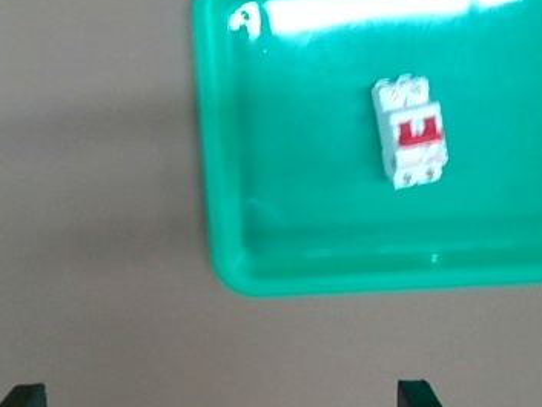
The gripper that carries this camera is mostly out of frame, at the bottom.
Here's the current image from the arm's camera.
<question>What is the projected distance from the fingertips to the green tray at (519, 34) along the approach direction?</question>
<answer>320 mm</answer>
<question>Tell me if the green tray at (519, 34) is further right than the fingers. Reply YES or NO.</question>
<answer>YES</answer>
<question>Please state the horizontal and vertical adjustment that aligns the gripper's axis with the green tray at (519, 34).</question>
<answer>218 mm to the right; 135 mm up</answer>
